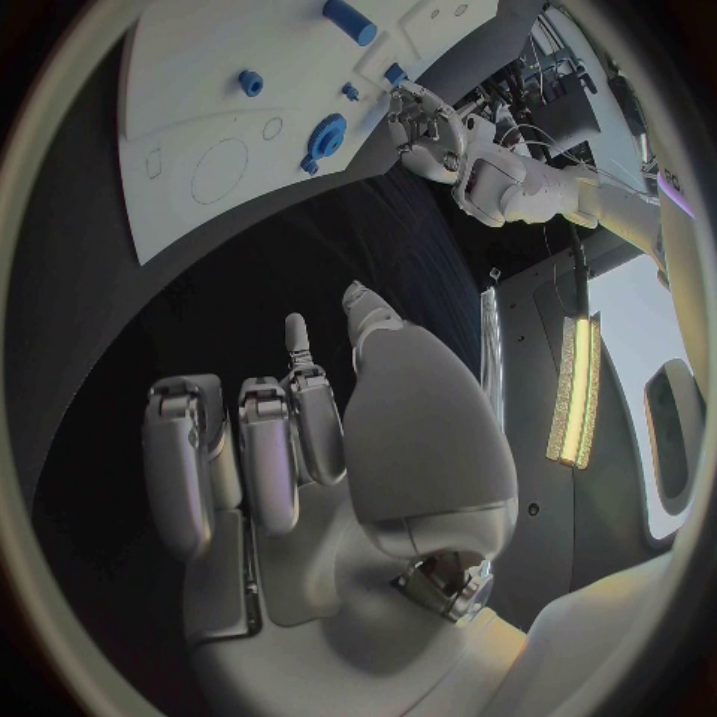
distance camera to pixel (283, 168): 21 cm
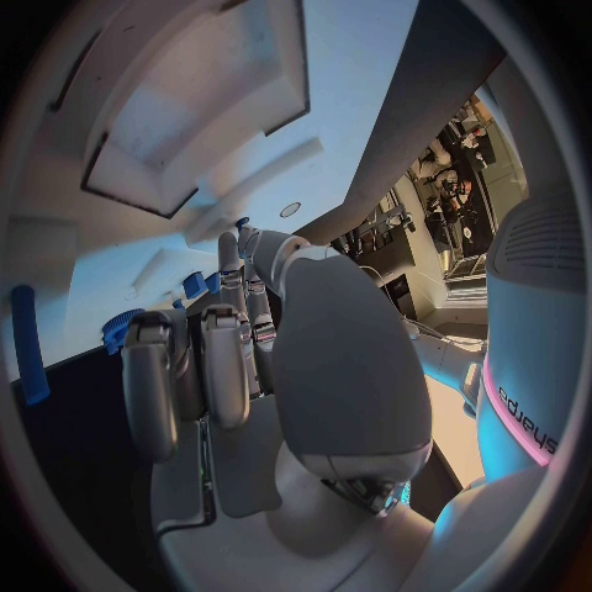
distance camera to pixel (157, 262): 10 cm
